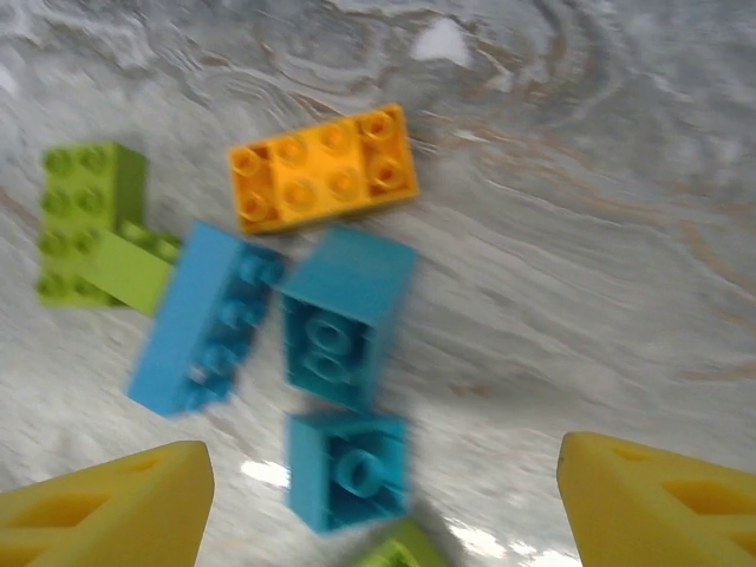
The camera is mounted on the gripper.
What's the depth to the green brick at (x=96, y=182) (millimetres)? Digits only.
175
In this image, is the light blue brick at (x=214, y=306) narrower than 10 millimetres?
No.
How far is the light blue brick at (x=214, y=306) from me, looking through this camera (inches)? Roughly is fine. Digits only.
6
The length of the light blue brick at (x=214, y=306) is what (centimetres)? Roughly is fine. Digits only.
6
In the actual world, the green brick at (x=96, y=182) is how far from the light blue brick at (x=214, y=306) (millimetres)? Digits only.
77
